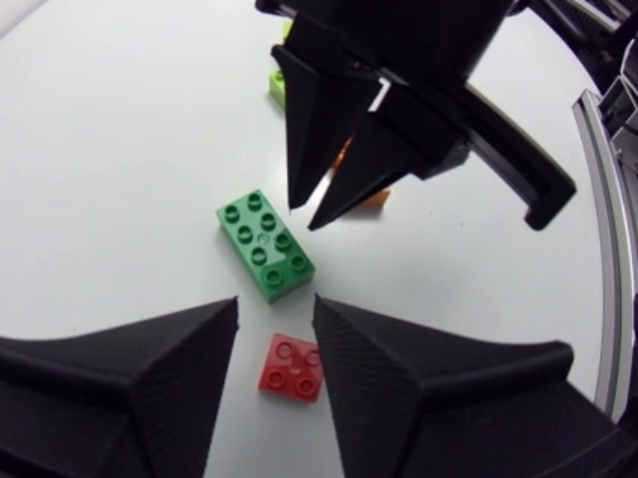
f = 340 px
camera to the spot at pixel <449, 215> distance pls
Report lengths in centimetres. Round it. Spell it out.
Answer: twenty-four centimetres
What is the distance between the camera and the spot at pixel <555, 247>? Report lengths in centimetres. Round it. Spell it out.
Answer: twenty-four centimetres
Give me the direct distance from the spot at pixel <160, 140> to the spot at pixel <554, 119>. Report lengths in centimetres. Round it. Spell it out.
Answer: forty-two centimetres
